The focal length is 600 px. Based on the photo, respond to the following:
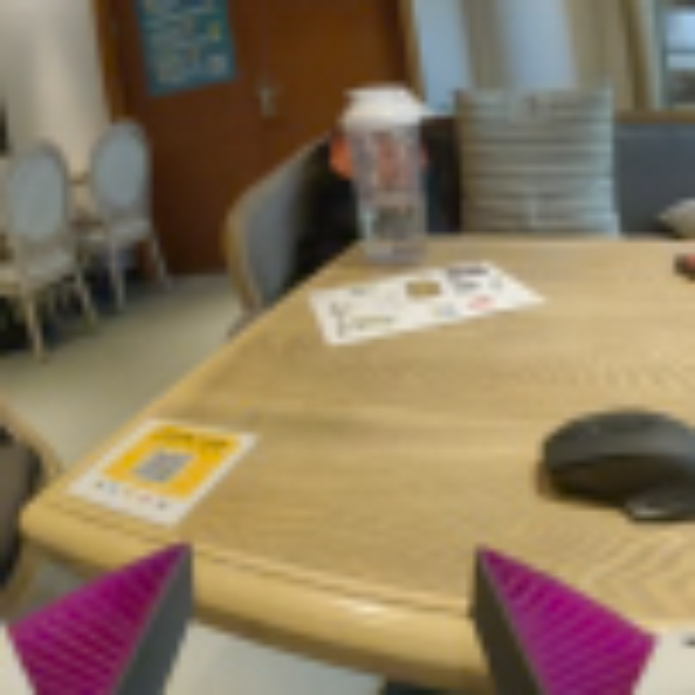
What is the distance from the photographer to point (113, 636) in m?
0.101

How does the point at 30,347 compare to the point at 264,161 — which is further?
the point at 264,161

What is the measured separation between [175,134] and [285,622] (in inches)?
137.76

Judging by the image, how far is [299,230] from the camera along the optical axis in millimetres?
1582

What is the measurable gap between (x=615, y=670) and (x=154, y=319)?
10.264 feet

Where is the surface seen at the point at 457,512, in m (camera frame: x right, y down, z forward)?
(0.062, 0.093, 0.328)

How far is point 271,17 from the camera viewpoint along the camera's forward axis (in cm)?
287.0

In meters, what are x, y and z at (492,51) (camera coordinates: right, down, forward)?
(0.696, -1.405, 2.569)

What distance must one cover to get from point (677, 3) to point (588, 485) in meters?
2.548

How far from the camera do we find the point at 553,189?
57.50 inches

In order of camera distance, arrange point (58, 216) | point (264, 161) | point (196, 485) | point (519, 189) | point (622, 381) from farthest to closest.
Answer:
point (264, 161) > point (58, 216) > point (519, 189) > point (622, 381) > point (196, 485)

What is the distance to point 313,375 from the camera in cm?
51.3

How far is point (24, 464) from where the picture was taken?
980 mm

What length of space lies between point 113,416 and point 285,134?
1.850 metres

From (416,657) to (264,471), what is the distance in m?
0.172

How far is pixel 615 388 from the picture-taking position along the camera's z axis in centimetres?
42.1

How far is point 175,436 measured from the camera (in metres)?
0.442

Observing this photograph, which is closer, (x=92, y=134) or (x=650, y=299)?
(x=650, y=299)

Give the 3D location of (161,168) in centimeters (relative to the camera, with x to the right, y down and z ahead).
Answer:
(-113.2, -109.6, 345.8)

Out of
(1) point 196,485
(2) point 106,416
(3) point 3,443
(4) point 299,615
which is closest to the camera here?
(4) point 299,615

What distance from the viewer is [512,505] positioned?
32.5cm

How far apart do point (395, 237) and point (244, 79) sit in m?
2.777

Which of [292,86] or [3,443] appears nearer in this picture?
[3,443]
